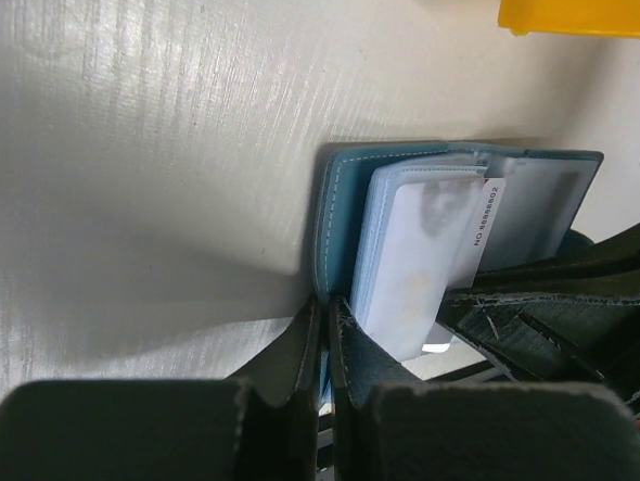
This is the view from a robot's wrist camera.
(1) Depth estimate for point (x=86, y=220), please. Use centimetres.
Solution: roughly 9.1 centimetres
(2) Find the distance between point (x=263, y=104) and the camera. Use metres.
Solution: roughly 0.103 metres
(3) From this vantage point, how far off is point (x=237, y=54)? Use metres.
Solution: roughly 0.094 metres
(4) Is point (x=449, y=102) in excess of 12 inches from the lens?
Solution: nope
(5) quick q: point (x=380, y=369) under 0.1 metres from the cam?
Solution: yep
